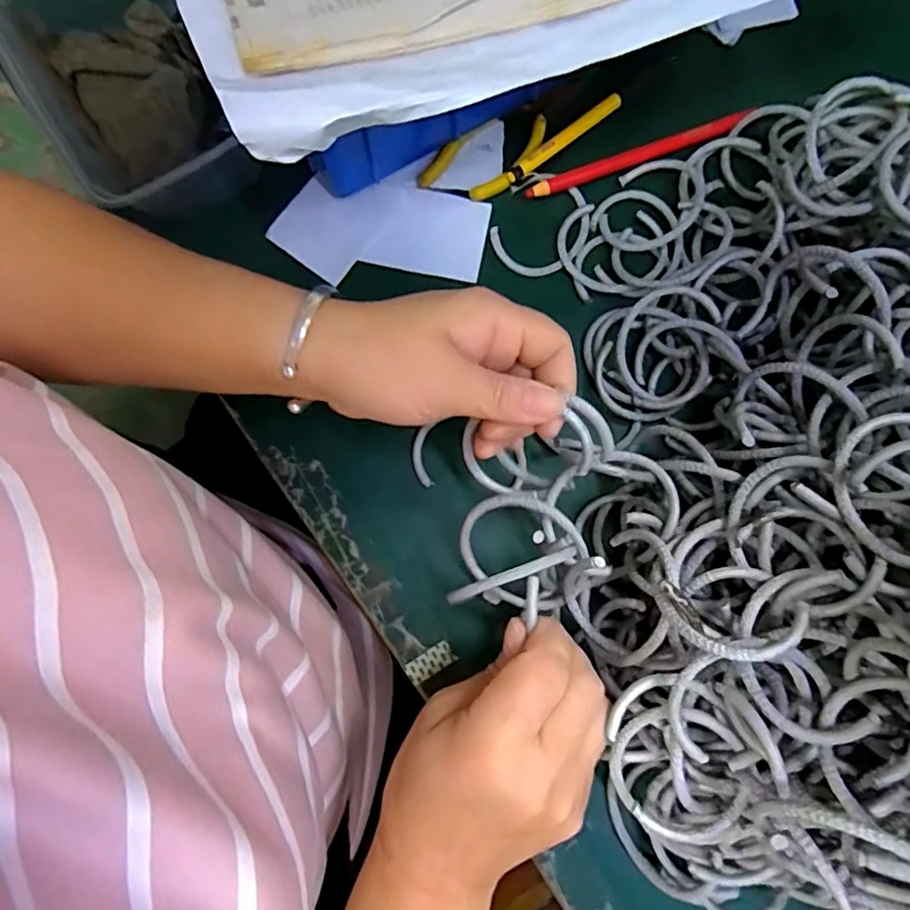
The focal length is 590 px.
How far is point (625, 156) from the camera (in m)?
0.351
